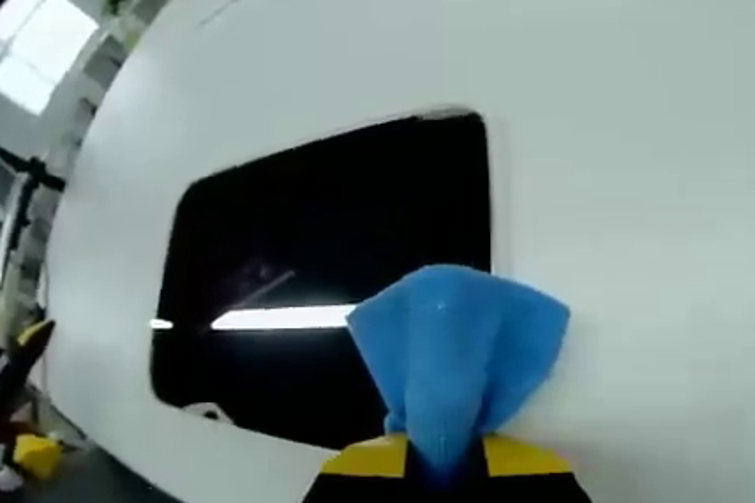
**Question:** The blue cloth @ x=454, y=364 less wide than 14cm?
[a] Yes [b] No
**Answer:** a

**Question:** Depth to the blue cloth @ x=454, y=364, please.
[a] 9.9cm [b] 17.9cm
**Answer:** a

